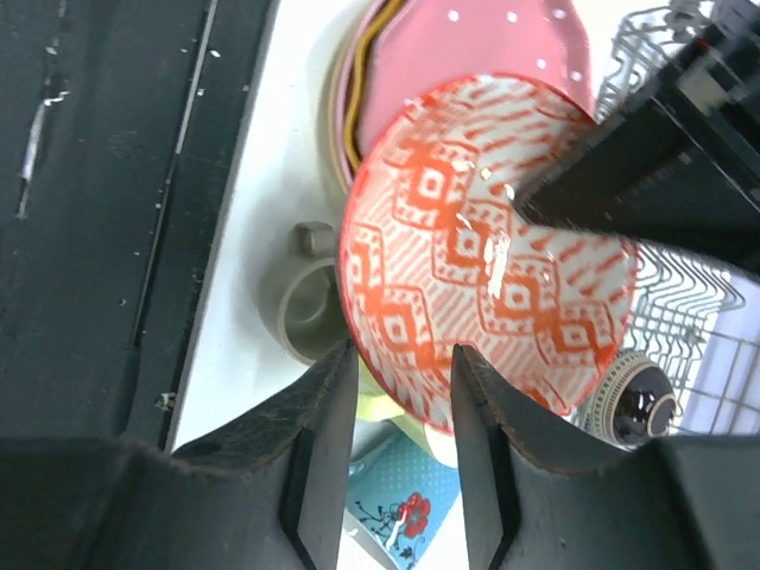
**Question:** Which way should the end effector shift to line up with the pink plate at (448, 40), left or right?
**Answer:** right

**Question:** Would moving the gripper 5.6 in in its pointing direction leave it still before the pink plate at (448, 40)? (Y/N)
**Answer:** Y.

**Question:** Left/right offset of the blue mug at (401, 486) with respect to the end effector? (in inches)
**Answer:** left by 0.2

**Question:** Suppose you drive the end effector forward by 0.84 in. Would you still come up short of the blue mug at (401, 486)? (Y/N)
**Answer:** Y.

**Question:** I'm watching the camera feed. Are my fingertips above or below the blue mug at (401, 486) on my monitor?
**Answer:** Above.

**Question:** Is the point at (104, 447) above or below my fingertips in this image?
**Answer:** Below.

